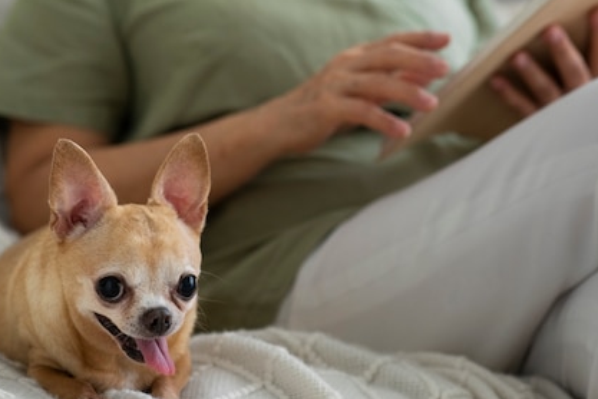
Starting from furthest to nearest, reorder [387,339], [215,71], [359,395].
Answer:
1. [215,71]
2. [387,339]
3. [359,395]

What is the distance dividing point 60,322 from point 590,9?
2.09 ft

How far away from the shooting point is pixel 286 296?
1.09 m

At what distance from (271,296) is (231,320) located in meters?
0.06

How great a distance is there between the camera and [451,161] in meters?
1.25

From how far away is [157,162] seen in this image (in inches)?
42.5

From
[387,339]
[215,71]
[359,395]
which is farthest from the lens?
[215,71]

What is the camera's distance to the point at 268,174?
120cm

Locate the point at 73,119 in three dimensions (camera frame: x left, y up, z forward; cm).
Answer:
(24, 9, 120)

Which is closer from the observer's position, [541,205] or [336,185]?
[541,205]

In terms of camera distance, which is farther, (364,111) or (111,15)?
(111,15)

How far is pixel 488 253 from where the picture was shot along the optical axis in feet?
3.09

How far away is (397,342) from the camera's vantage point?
101 cm

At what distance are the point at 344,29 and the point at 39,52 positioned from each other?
347mm

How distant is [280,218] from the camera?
118 cm

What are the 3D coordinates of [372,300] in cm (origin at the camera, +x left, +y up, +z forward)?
(-7, -9, 101)

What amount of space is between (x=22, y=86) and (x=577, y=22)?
1.95ft

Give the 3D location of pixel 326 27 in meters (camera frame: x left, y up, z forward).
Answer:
(-0.03, 0.20, 1.26)

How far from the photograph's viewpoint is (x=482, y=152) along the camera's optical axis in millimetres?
997

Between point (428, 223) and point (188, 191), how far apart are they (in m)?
0.40

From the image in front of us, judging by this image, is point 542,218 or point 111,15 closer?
point 542,218

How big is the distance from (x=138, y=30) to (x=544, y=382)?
2.02 feet

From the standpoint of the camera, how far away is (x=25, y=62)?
1.22 meters
